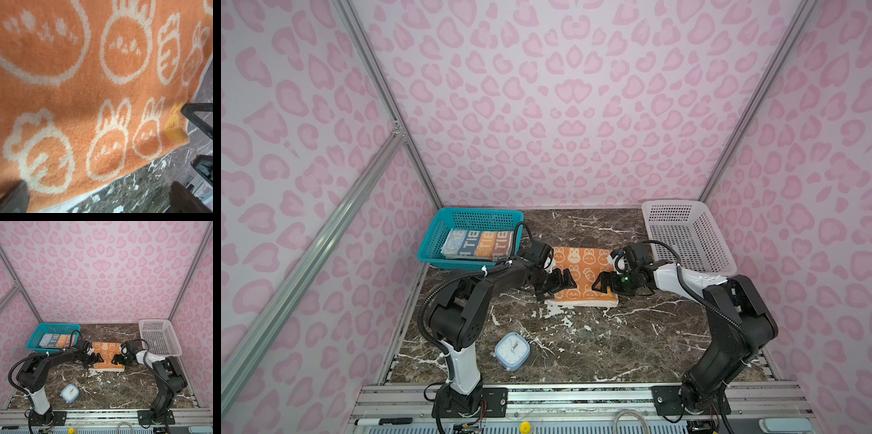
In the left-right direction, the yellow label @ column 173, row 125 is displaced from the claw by 10.8 centimeters right.
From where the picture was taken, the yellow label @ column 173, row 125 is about 20.2 centimeters away.
